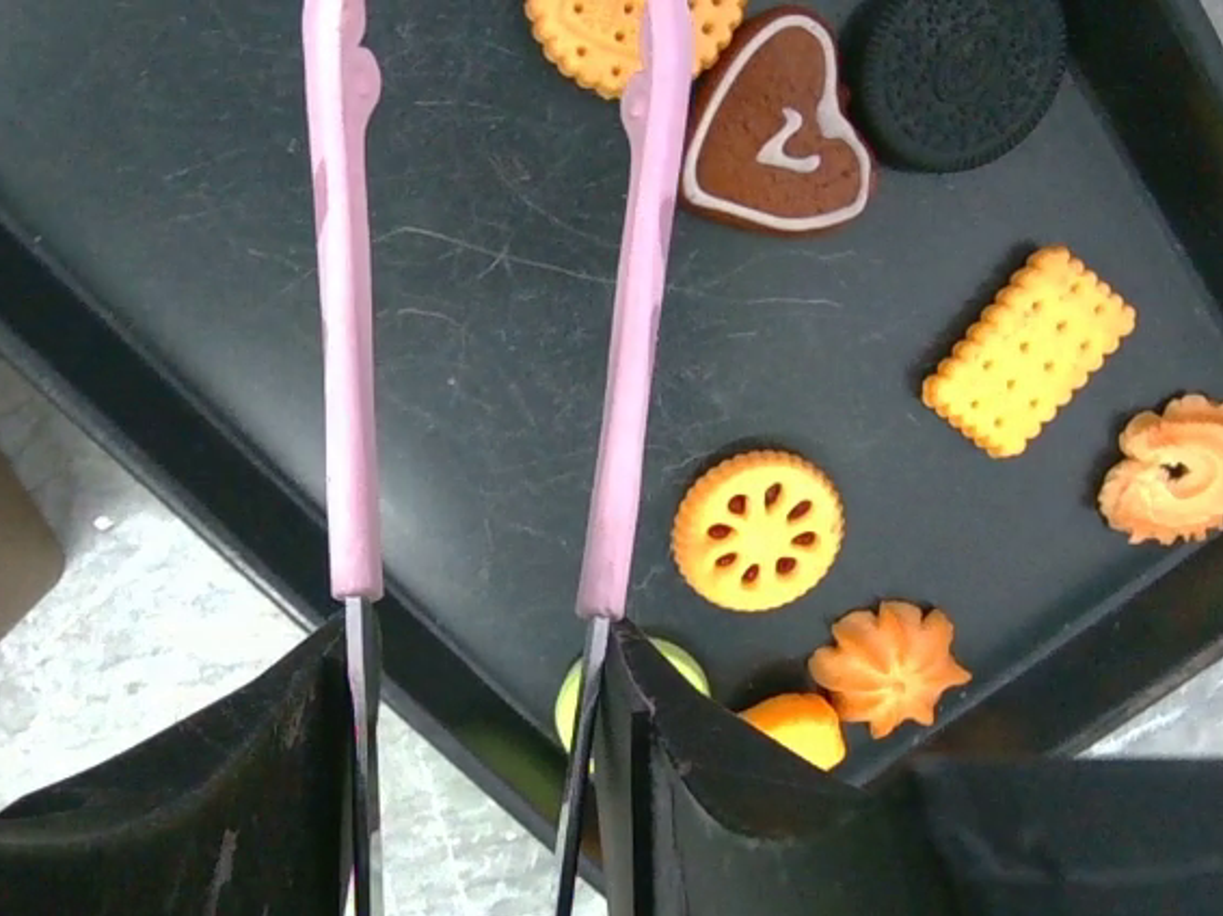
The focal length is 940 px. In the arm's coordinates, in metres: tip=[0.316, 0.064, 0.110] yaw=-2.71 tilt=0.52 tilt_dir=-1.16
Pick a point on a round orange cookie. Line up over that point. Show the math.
Round orange cookie: pixel (757, 530)
Going straight down, the gripper lands at: (498, 449)
Gap right in the image: about 0.069 m
Gap up in the image: about -0.021 m
Image right, in the arm's axes = (cos(yaw), sin(yaw)) = (cos(-2.71), sin(-2.71)) = (-0.908, -0.418)
Image up, in the arm's axes = (-sin(yaw), cos(yaw)) = (0.418, -0.908)
Move = gap right * image right + gap up * image up = 0.069 * (-0.908, -0.418) + (-0.021) * (0.418, -0.908) = (-0.071, -0.010) m
Target = tip + move = (0.316, 0.064) + (-0.071, -0.010) = (0.245, 0.054) m
Length of the move = sqrt((-0.071)^2 + (-0.010)^2) = 0.072 m
Lined up before the move (within 0.02 m)? 0.072 >= 0.02, so no
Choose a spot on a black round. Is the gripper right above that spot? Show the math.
Black round: pixel (960, 59)
Going straight down, the gripper lands at: (498, 449)
Gap right in the image: about 0.103 m
Gap up in the image: about 0.092 m
Image right, in the arm's axes = (cos(yaw), sin(yaw)) = (cos(-2.71), sin(-2.71)) = (-0.908, -0.418)
Image up, in the arm's axes = (-sin(yaw), cos(yaw)) = (0.418, -0.908)
Move = gap right * image right + gap up * image up = 0.103 * (-0.908, -0.418) + 0.092 * (0.418, -0.908) = (-0.055, -0.127) m
Target = tip + move = (0.316, 0.064) + (-0.055, -0.127) = (0.261, -0.063) m
Length of the move = sqrt((-0.055)^2 + (-0.127)^2) = 0.138 m
Lined up (within 0.02 m)? 0.138 >= 0.02, so no
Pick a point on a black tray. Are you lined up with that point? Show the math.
Black tray: pixel (57, 141)
Going straight down, the gripper lands at: (498, 449)
Gap right in the image: about -0.100 m
Gap up in the image: about 0.076 m
Image right, in the arm's axes = (cos(yaw), sin(yaw)) = (cos(-2.71), sin(-2.71)) = (-0.908, -0.418)
Image up, in the arm's axes = (-sin(yaw), cos(yaw)) = (0.418, -0.908)
Move = gap right * image right + gap up * image up = -0.100 * (-0.908, -0.418) + 0.076 * (0.418, -0.908) = (0.123, -0.027) m
Target = tip + move = (0.316, 0.064) + (0.123, -0.027) = (0.439, 0.037) m
Length of the move = sqrt(0.123^2 + (-0.027)^2) = 0.126 m
Lined up (within 0.02 m)? 0.126 >= 0.02, so no
